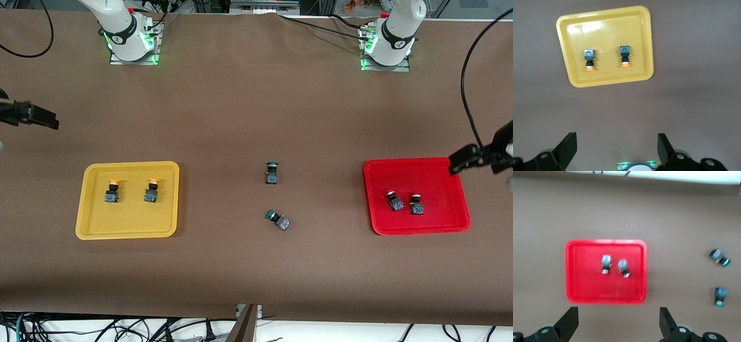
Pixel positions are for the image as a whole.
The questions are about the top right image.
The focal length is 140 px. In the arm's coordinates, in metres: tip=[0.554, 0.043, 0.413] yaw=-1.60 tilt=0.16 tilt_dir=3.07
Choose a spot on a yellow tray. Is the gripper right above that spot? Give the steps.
Yellow tray: at (608, 82)
Spot straight below the gripper: (624, 73)
Offset right in the image ≈ -0.064 m
Offset up in the image ≈ -0.035 m
Image right, in the arm's axes = (cos(yaw), sin(yaw)) = (cos(-1.60), sin(-1.60)) = (-0.029, -1.000)
Image up, in the arm's axes = (-sin(yaw), cos(yaw)) = (1.000, -0.029)
Move = offset right · image right + offset up · image up = -0.064 · (-0.029, -1.000) + (-0.035) · (1.000, -0.029) = (-0.033, 0.065) m
Target = tip + move = (0.554, 0.043) + (-0.033, 0.065) = (0.521, 0.108) m
Distance to move = √((-0.033)² + 0.065²) = 0.073 m
Lined up (within 0.02 m)? 0.073 ≥ 0.02, so no
